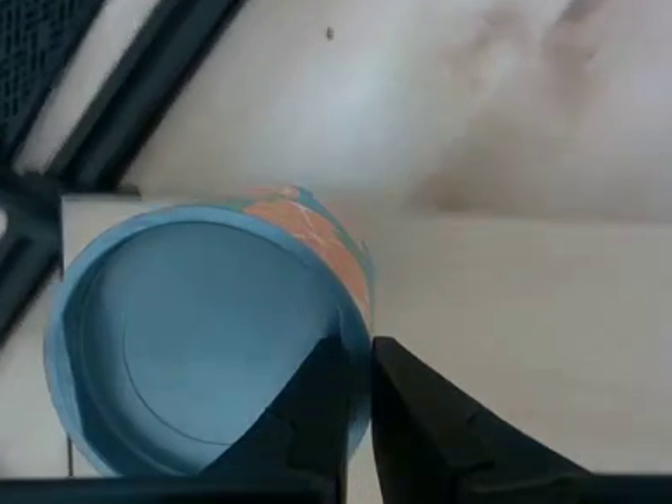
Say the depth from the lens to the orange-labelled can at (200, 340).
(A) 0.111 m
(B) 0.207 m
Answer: A
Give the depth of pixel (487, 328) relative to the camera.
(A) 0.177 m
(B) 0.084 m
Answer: A
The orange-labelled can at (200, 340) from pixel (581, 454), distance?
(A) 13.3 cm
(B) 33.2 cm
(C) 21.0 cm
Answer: A
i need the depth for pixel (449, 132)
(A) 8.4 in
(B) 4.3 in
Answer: A
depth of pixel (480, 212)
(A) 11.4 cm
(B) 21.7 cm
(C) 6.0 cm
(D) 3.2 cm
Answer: B
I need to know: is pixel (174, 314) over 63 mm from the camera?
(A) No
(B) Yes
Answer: B
